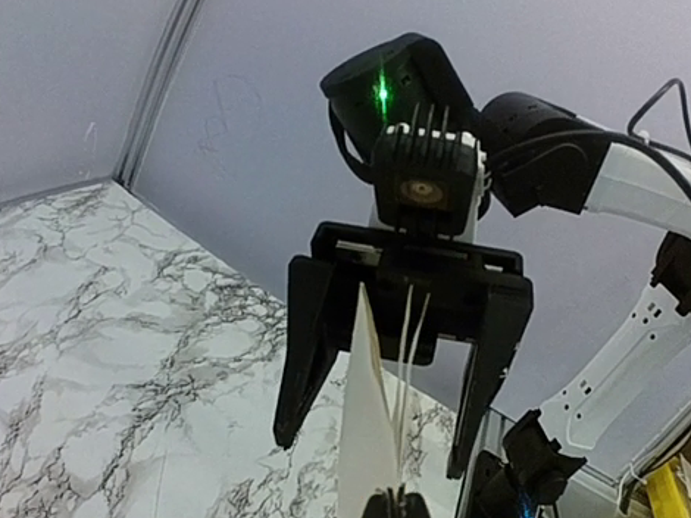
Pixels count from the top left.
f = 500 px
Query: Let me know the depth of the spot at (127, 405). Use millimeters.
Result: 447 mm.
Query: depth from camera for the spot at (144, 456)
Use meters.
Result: 0.408 m.
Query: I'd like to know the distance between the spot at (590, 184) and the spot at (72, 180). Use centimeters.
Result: 74.1 cm.
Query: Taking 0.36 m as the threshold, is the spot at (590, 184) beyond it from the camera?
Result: No.
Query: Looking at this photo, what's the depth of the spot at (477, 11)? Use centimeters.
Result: 58.9 cm.
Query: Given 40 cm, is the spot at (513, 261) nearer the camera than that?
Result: Yes.
